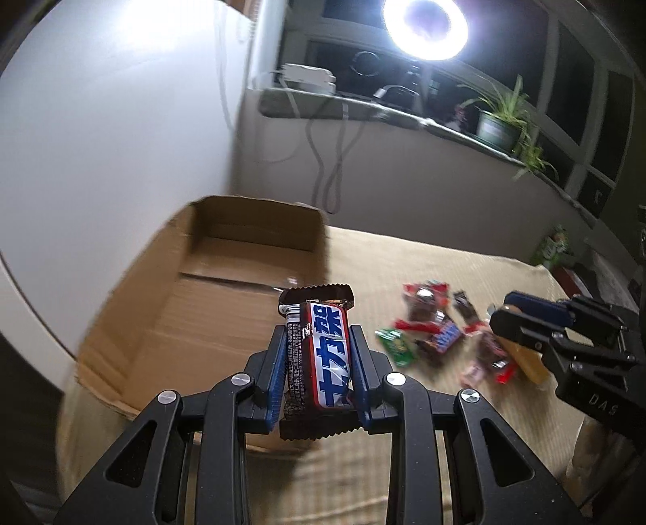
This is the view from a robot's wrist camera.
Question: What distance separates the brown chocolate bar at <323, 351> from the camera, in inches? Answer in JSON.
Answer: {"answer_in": 4.0}

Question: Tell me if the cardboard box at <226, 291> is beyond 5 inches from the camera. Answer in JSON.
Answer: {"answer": true}

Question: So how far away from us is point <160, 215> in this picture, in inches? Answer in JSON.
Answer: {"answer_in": 12.3}

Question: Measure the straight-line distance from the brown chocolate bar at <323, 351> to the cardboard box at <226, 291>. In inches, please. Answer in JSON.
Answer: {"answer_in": 6.9}

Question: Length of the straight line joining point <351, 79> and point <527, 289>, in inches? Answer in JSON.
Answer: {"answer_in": 75.0}

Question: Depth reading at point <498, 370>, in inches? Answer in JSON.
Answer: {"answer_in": 8.0}

